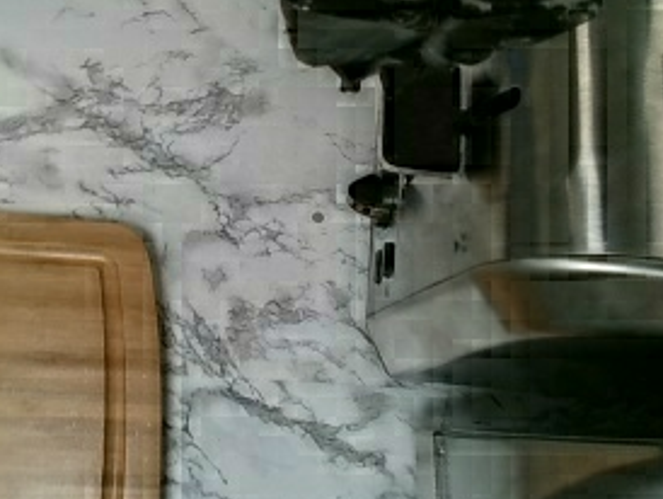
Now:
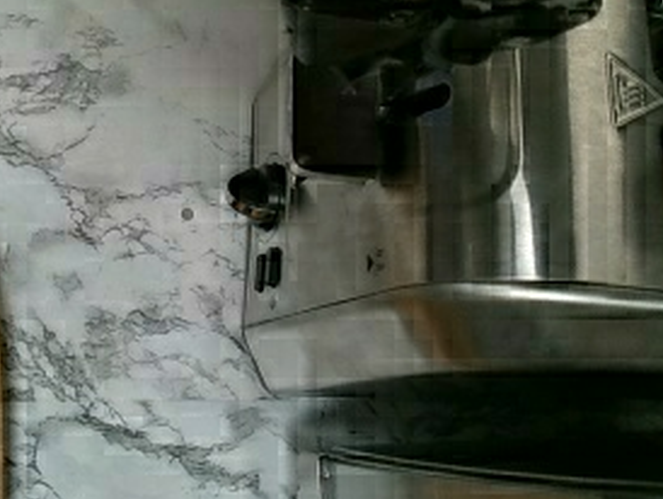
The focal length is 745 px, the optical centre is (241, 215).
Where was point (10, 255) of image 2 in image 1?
[168, 252]
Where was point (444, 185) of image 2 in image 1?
[517, 175]
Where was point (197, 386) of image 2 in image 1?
[326, 370]
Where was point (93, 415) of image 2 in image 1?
[235, 390]
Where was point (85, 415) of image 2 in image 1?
[229, 389]
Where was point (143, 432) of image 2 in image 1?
[279, 408]
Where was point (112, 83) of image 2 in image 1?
[253, 105]
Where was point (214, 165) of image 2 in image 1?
[342, 174]
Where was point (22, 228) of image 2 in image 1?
[178, 229]
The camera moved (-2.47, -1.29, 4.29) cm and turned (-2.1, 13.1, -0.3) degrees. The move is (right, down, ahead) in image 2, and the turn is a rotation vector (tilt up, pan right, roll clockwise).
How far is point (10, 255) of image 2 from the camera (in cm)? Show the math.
Match in image 1: (168, 252)
Lens distortion: small
Without the rotation = (168, 252) rotated by (2.1, -13.1, 0.3) degrees = (-11, 225)
Disparity in y = 225 − 255 = -30 px
Pixels from centre = 225 − 215 = 10 px
Depth = (focal length × move down − pixels from centre × move ahead) ÷ disparity = (745 × (-1.29) − 10 × 4.29) ÷ (-30) = (-961.05 − 42.9) ÷ (-30) = -1003.95 ÷ (-30) = 33.5 cm
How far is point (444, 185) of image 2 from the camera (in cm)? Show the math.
Match in image 1: (517, 175)
Lens distortion: small
Without the rotation = (517, 175) rotated by (2.1, -13.1, 0.3) degrees = (336, 151)
Disparity in x = 336 − 444 = -108 px
Pixels from centre = 336 − 241 = 95 px
Depth = (focal length × move right − pixels from centre × move ahead) ÷ disparity = (745 × (-2.47) − 95 × 4.29) ÷ (-108) = (-1840.15 − 407.55) ÷ (-108) = -2247.7 ÷ (-108) = 20.8 cm
